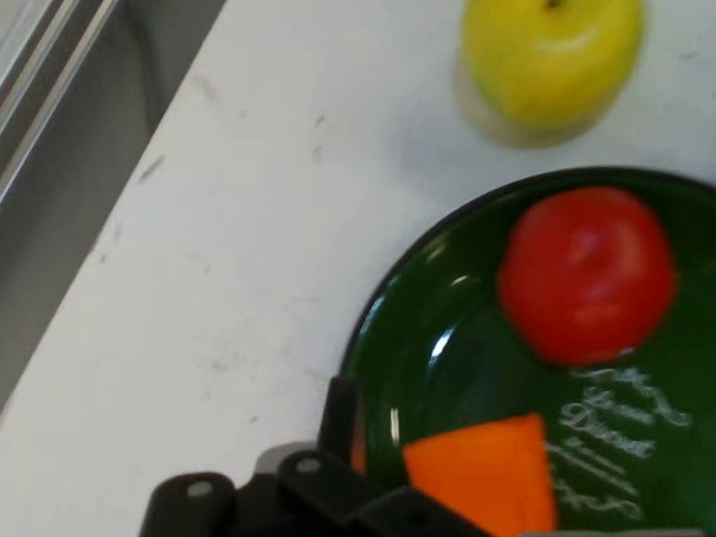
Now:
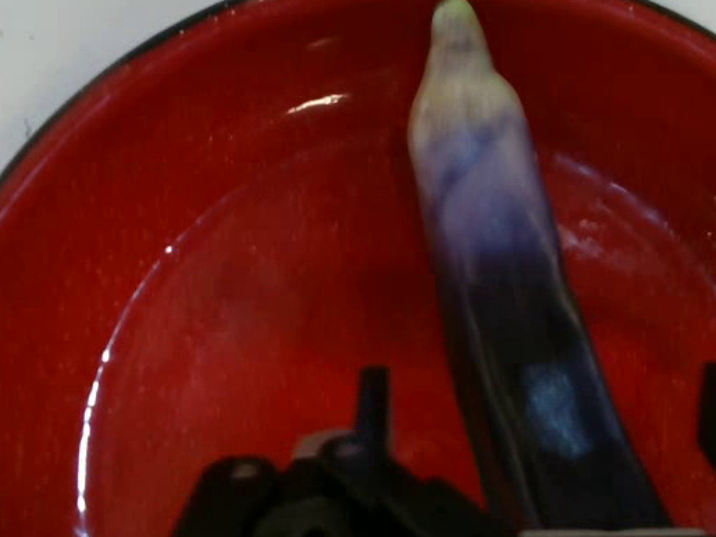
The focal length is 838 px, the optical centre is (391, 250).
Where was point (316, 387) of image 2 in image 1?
out of view
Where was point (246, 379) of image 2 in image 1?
out of view
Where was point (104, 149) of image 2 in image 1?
out of view
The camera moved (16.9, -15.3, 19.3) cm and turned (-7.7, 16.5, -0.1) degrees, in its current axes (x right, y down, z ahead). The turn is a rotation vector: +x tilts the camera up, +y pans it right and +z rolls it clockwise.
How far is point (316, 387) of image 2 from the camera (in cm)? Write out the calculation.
Match in image 1: out of view, so can't triangulate
Estimated depth ≈ 22.1 cm
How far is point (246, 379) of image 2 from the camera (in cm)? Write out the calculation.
Match in image 1: out of view, so can't triangulate
Estimated depth ≈ 22.1 cm
